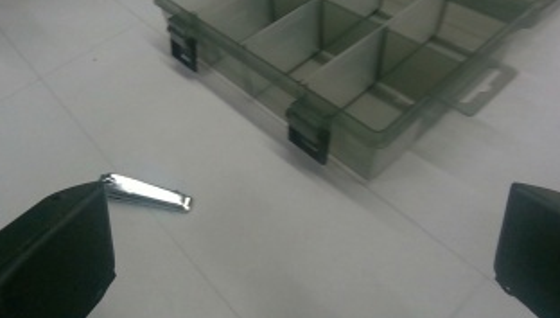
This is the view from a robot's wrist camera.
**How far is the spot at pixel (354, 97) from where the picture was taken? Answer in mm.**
242 millimetres, roughly.

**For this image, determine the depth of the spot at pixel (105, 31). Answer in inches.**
I'd estimate 12.6 inches.

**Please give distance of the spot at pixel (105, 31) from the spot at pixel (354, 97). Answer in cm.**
They're about 21.6 centimetres apart.

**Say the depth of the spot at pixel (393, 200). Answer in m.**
That's 0.203 metres.

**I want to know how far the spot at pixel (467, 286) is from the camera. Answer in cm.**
Around 17.4 centimetres.

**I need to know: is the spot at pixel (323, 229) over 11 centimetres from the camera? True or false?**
true

